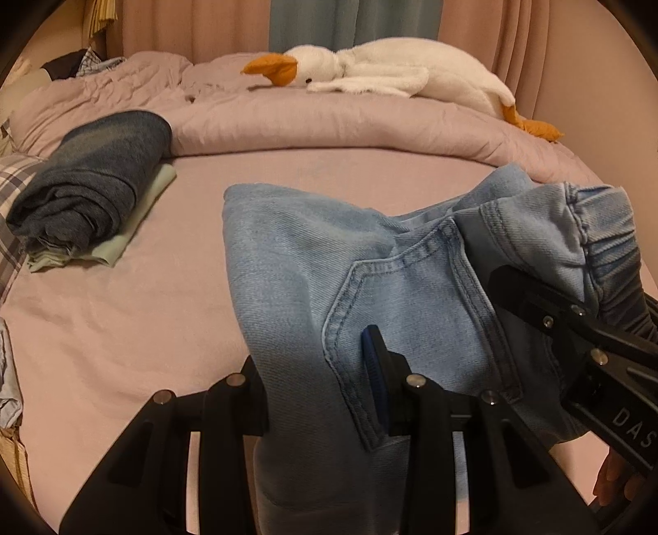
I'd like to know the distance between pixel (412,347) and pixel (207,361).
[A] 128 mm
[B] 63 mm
[A] 128 mm

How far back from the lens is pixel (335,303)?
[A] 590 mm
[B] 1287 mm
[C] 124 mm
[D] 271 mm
[C] 124 mm

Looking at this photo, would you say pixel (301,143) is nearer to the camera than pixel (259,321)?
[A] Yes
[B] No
[B] No

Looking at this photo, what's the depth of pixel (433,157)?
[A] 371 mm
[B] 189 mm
[A] 371 mm

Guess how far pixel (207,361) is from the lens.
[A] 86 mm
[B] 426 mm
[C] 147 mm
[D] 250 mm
[C] 147 mm

